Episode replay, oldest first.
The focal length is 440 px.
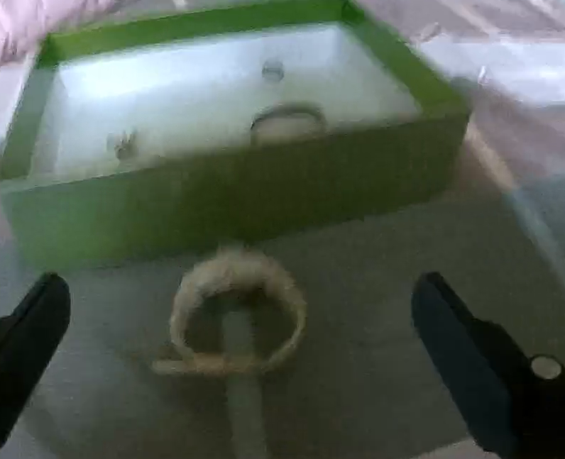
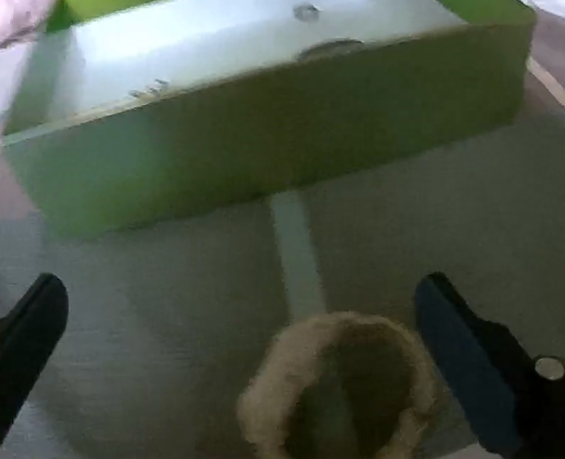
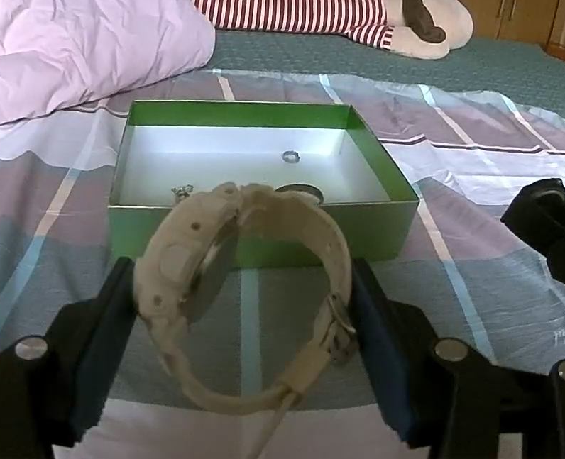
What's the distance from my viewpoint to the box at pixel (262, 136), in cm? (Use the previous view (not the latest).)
The distance from the camera to the box at pixel (262, 136) is 18.8 cm.
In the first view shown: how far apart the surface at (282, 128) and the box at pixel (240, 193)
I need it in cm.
The surface at (282, 128) and the box at pixel (240, 193) are 11.9 cm apart.
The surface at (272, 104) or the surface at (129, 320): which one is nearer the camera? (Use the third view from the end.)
Of the surface at (272, 104) and the surface at (129, 320), the shallower in depth is the surface at (129, 320).
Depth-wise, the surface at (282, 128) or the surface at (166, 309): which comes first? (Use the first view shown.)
Of the surface at (282, 128) and the surface at (166, 309), the camera is closer to the surface at (166, 309).
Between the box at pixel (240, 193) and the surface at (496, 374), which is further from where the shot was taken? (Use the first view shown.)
Between the surface at (496, 374) and the box at pixel (240, 193), the object deeper in the scene is the box at pixel (240, 193).
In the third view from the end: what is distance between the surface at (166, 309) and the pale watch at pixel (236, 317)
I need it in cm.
Taking depth into account, the surface at (166, 309) and the pale watch at pixel (236, 317) are 3.8 cm apart.
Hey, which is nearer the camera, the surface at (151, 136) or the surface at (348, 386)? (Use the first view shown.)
Between the surface at (151, 136) and the surface at (348, 386), the one that comes first in depth is the surface at (348, 386).
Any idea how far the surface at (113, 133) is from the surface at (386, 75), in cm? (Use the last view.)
A straight line from the surface at (113, 133) to the surface at (386, 75) would be 58.5 cm long.
